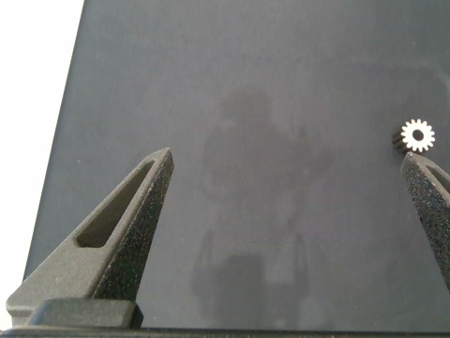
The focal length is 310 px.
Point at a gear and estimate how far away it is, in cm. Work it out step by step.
Pixel: (415, 139)
Endpoints: (395, 135), (433, 137)
Span in pixels = √((433 - 395)² + (137 - 135)²) = 38 px
Real span ≈ 4.6 cm
Distance from the camera = focal length · real span / span in pixels = 310 · 4.6 / 38 = 37.5 cm
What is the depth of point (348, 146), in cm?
39.1
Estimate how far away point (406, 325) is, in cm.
34.6
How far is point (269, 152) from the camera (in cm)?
38.4
